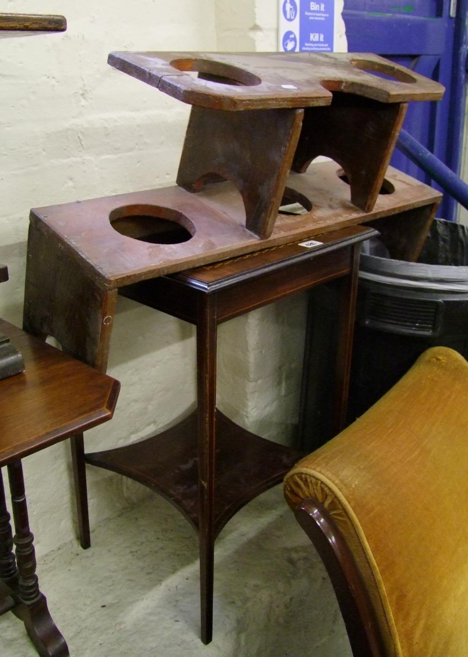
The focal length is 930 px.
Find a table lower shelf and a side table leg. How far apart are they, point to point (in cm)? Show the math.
Table lower shelf: at (182, 466), depth ≈ 213.3 cm
Side table leg: at (207, 452), depth ≈ 182.1 cm
Gap in the image plane ≈ 10.0 cm
Depth gap = 213.3 - 182.1 = 31.2 cm
Straight-line distance = √(gap in the image plane² + depth gap²) = √(10.0² + 31.2²) = 32.8 cm
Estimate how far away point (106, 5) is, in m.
1.937
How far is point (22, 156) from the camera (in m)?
1.880
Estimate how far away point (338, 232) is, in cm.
194.9
